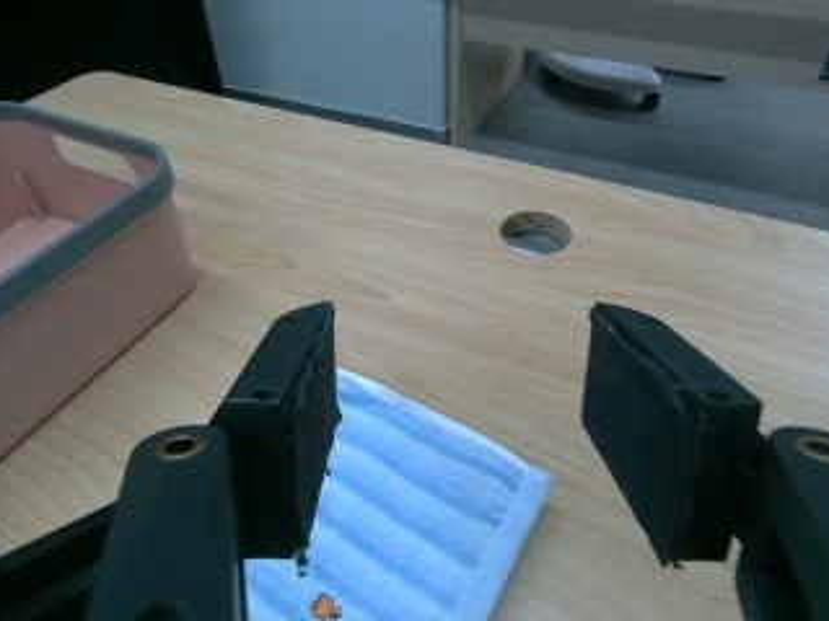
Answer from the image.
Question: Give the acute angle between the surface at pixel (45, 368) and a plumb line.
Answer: 7°

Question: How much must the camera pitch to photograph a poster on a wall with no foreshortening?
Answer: 45°

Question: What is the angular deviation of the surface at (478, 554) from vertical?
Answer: 71°

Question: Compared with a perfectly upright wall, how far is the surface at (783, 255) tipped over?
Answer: 90°

